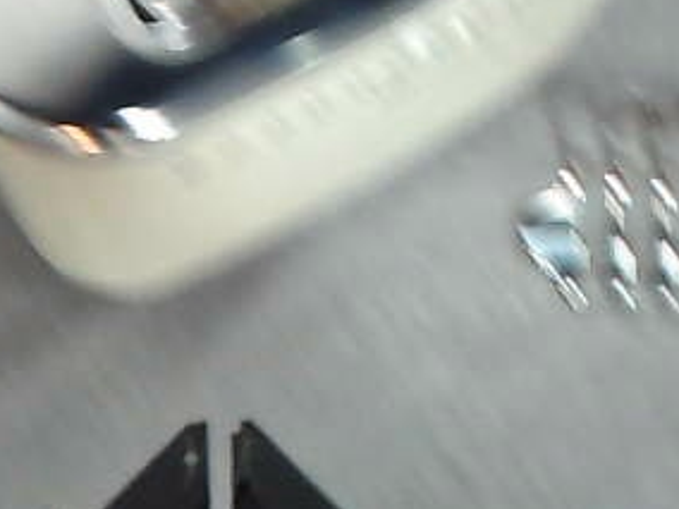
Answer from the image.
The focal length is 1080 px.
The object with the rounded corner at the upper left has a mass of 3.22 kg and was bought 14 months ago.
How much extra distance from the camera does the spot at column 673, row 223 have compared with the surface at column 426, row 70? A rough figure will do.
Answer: I'd say 5 inches.
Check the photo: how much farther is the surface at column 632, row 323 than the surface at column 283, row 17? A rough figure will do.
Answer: About 7 inches further away.
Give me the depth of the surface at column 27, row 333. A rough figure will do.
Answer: 17 inches.
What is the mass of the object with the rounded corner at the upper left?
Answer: 3.22 kg
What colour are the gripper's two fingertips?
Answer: The fingertips are black or dark grey.
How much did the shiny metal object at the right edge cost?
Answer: Can't tell from the photo
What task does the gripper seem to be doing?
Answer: Unclear; perhaps moving over a surface to reach an object
